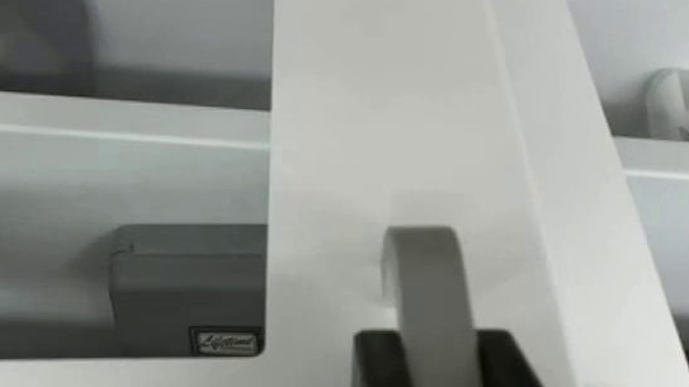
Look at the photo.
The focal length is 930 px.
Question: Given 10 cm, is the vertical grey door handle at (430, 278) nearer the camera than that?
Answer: No.

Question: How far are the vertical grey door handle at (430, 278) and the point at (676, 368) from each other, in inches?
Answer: 5.8 in.

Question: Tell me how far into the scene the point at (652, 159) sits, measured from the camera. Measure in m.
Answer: 0.443 m.

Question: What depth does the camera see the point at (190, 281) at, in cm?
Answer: 43.0 cm.

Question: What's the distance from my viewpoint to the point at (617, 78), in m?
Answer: 0.667 m.

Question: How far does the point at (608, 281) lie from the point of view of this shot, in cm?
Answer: 30.8 cm.

